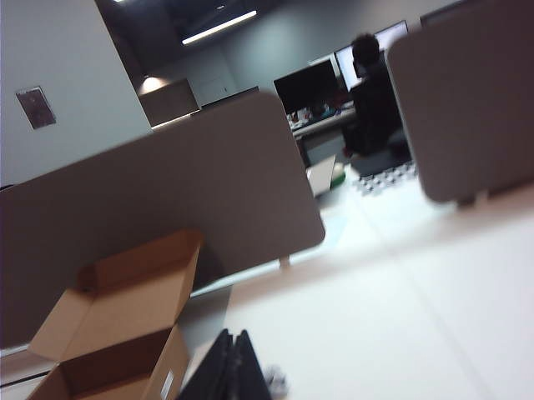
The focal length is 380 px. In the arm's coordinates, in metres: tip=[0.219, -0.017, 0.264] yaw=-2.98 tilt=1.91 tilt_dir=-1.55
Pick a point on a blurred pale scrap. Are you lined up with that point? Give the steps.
Blurred pale scrap: pixel (277, 383)
Spot straight below the gripper: below the image
Error right in the image ≈ -0.074 m
Error up in the image ≈ 0.316 m
Image right, in the arm's axes = (cos(yaw), sin(yaw)) = (cos(-2.98), sin(-2.98)) = (-0.987, -0.161)
Image up, in the arm's axes = (-sin(yaw), cos(yaw)) = (0.161, -0.987)
Move = error right × image right + error up × image up = -0.074 × (-0.987, -0.161) + 0.316 × (0.161, -0.987) = (0.124, -0.300) m
Goal = tip + move = (0.219, -0.017) + (0.124, -0.300) = (0.343, -0.317) m
Length of the move = √(0.124² + (-0.300)²) = 0.325 m
Lined up (within 0.02 m)? 0.325 ≥ 0.02, so no
